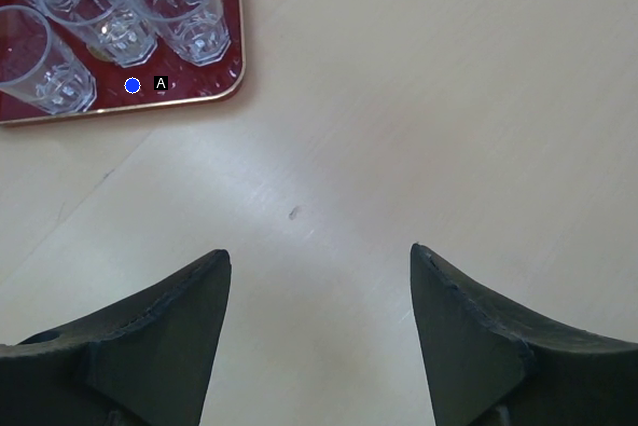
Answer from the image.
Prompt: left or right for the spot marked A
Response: Left

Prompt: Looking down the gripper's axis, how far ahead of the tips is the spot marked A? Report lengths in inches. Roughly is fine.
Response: Roughly 9 in

